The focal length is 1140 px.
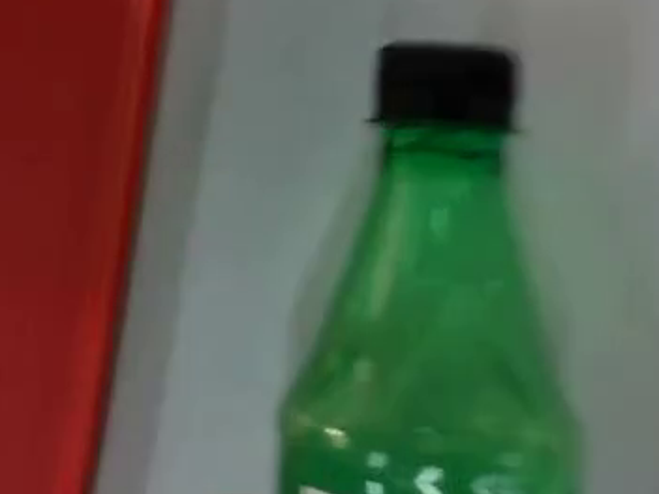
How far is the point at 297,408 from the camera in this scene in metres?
0.23

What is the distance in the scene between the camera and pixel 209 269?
0.26 metres

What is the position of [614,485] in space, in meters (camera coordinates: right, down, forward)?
(0.063, 0.053, 0.254)

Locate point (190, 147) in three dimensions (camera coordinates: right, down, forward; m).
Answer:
(-0.032, -0.023, 0.260)

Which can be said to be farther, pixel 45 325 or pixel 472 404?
pixel 45 325

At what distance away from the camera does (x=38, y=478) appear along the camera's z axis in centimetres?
26.0

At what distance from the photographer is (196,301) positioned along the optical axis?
0.855ft

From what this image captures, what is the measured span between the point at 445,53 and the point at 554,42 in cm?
4.3

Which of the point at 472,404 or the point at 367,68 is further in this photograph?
the point at 367,68

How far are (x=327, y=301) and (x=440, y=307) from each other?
1.68 inches

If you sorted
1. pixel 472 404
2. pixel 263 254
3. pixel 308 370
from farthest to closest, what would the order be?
pixel 263 254 > pixel 308 370 > pixel 472 404

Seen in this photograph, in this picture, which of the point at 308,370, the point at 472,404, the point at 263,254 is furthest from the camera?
the point at 263,254

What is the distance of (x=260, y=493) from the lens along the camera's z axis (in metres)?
0.26

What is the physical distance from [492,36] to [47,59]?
0.10 m

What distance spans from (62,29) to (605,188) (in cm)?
12.7

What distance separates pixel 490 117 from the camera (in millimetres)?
216

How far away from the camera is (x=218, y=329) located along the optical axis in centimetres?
26.0

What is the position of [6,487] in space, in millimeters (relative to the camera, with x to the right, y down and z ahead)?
(-74, 55, 262)

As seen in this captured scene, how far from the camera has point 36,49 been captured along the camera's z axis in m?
0.26

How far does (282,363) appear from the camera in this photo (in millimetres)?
259

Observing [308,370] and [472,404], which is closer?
[472,404]

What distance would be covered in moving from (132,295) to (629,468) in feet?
0.39
